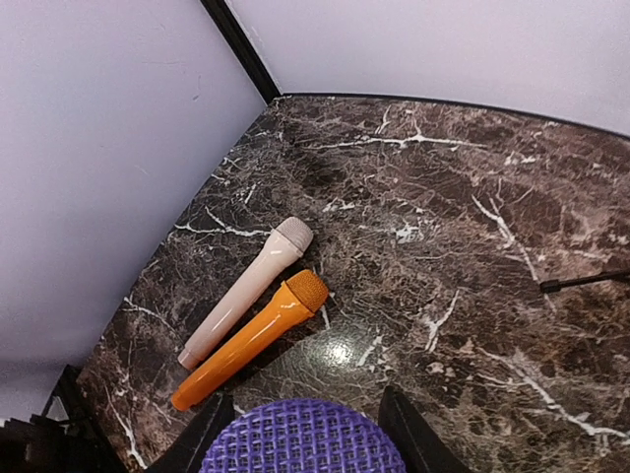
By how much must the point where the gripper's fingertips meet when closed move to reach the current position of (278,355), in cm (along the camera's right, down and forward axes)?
(-3.2, 8.1, 27.1)

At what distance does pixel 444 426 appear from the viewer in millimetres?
255

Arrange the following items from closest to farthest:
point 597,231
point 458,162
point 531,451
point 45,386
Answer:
point 531,451
point 597,231
point 458,162
point 45,386

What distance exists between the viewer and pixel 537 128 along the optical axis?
1.239 feet

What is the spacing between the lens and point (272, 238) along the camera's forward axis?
0.40 metres

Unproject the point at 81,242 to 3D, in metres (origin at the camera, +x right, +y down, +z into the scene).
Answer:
(-0.388, 0.010, 0.495)

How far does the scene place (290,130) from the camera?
59.0 centimetres

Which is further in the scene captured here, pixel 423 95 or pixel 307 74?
pixel 307 74

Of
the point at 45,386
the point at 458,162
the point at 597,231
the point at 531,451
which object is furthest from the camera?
the point at 45,386

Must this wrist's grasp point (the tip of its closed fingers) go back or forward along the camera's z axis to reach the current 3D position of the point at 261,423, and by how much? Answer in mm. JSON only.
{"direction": "back", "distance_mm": 22}

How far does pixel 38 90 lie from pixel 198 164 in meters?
0.35

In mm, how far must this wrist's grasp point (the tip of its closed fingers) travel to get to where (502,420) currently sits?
251

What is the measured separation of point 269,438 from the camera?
0.221 feet

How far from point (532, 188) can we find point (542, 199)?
20 mm

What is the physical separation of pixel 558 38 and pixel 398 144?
0.917 ft

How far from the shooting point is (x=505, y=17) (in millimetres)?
317

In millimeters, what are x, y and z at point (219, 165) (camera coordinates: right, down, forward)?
(-168, -140, 630)

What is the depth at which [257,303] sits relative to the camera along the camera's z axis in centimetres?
41.5

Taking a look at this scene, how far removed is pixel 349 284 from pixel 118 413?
1.282 ft

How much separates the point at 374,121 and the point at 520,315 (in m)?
0.36

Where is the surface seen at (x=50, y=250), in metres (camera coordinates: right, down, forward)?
(-0.426, 0.022, 0.452)

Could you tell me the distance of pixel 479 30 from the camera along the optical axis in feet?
1.17

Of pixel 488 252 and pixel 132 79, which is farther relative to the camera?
pixel 132 79

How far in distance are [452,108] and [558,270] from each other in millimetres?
297

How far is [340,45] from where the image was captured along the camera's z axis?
0.52 m

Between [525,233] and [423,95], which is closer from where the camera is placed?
[525,233]

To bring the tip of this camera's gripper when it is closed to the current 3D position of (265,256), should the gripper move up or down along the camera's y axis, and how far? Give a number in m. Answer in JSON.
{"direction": "up", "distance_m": 0.029}
